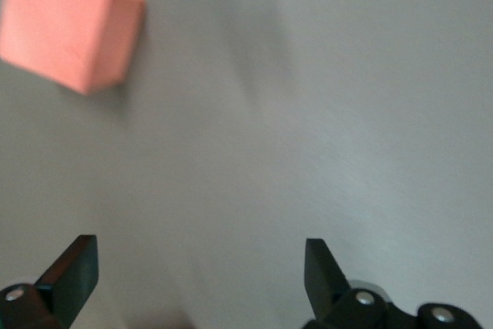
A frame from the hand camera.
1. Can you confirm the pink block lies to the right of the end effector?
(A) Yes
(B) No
B
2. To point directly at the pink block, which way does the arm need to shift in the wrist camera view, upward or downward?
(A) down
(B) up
B
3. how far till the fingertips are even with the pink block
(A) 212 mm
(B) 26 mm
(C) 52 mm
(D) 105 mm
C
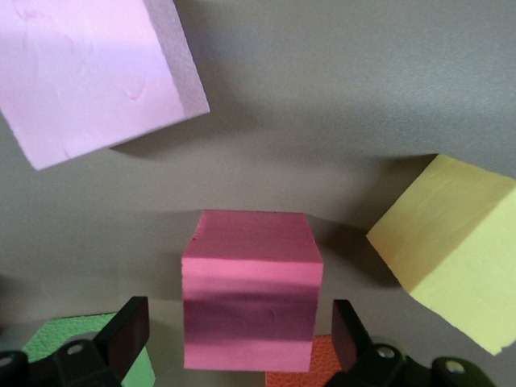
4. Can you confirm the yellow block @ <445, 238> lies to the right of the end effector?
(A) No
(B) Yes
B
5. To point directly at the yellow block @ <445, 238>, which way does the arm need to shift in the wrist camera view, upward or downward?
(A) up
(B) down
A
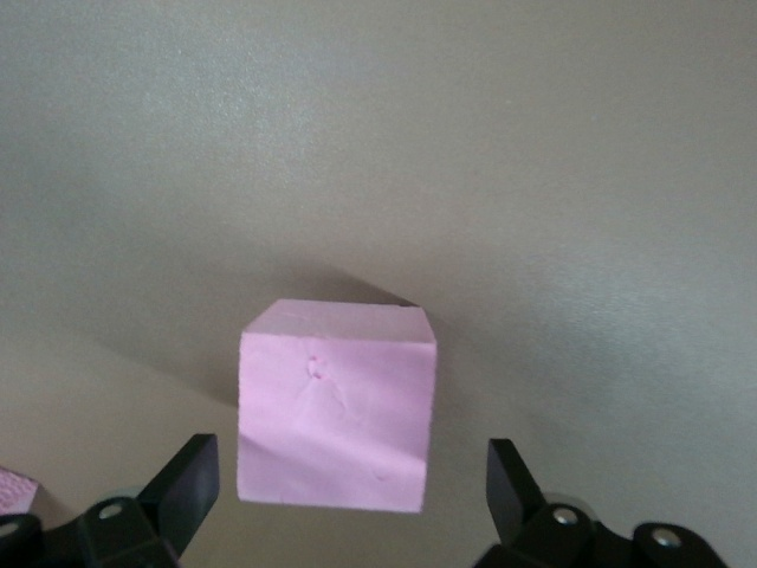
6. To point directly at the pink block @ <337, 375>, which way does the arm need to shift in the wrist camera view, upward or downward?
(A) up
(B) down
A
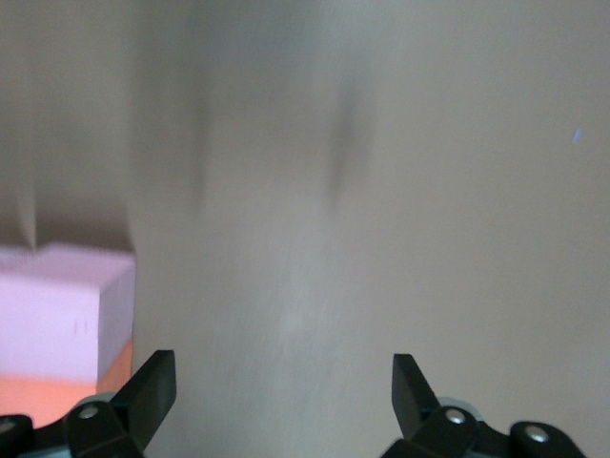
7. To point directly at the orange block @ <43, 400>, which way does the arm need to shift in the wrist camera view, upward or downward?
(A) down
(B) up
A
